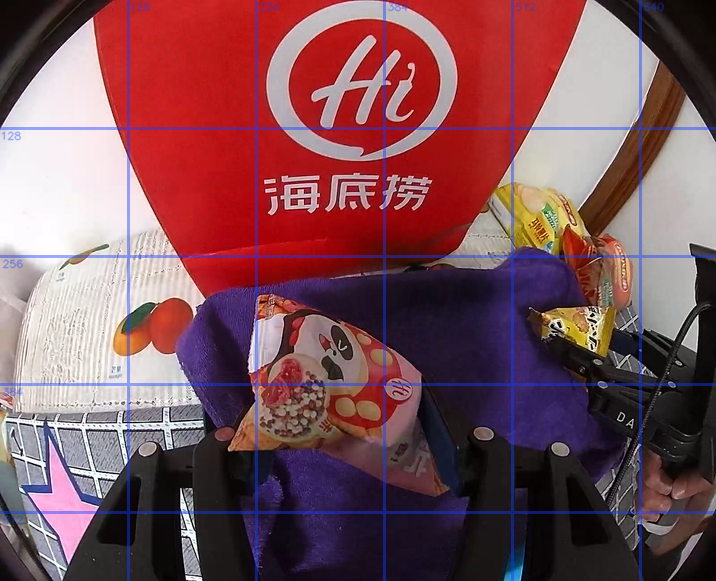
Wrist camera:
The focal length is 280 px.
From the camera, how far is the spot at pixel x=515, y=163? 11.4 inches.
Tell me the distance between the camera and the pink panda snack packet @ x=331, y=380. 3.2 inches.
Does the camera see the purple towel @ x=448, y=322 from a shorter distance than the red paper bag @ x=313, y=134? No.
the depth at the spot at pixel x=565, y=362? 6.1 inches.
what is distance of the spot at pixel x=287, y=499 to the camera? 5.3 inches.
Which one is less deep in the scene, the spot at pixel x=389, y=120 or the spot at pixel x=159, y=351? The spot at pixel x=389, y=120.
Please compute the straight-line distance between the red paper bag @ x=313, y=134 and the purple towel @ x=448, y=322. 6.4 inches.
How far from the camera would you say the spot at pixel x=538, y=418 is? 7.1 inches.
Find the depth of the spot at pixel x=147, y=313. 7.3 inches.
